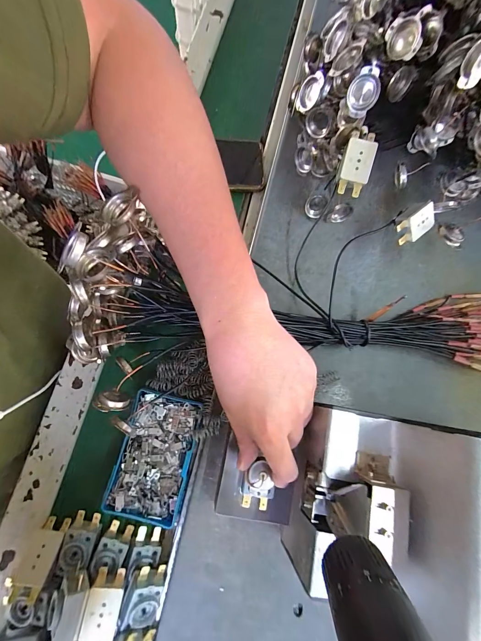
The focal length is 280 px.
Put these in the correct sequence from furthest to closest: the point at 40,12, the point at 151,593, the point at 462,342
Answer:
the point at 462,342 > the point at 151,593 > the point at 40,12

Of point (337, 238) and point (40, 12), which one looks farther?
point (337, 238)

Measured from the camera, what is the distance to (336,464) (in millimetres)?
209

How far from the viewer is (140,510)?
0.867ft

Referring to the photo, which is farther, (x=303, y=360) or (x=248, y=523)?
(x=248, y=523)

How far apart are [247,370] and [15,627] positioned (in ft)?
0.979

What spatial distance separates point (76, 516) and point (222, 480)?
15.1 centimetres

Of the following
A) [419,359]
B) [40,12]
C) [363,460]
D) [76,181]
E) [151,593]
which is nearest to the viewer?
[40,12]

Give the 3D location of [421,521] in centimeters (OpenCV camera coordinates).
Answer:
(11.8, 13.1, 18.3)

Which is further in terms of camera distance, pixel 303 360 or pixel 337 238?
pixel 337 238

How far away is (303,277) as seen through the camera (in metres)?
0.326

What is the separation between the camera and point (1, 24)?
0.139 meters

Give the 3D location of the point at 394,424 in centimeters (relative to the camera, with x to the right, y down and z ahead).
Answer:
(12.1, 8.1, 21.9)

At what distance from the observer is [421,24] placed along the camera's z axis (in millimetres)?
263

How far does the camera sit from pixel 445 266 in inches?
14.00

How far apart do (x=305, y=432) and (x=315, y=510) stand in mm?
58

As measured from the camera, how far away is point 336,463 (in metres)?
0.209

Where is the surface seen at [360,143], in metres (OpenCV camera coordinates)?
(0.116, -0.171, 0.270)

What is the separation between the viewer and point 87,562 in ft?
0.828

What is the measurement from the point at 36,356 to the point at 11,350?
3.6 cm

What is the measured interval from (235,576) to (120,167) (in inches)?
14.01

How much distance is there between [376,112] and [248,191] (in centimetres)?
17.6

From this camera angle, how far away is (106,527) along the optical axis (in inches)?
10.83
